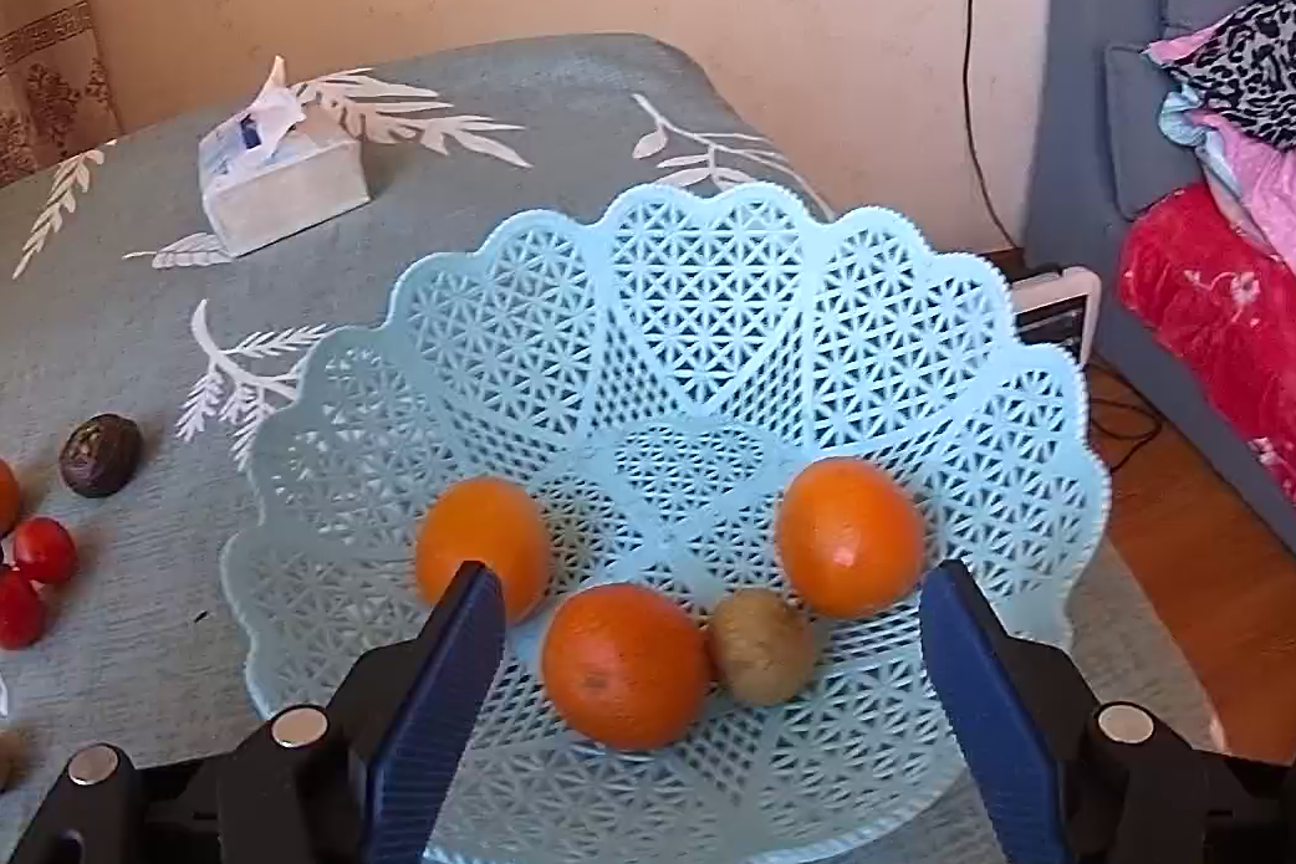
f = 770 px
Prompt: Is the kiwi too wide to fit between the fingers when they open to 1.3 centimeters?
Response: yes

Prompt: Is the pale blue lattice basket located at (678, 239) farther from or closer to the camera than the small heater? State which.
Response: closer

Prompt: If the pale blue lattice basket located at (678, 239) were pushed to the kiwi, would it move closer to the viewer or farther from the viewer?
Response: closer

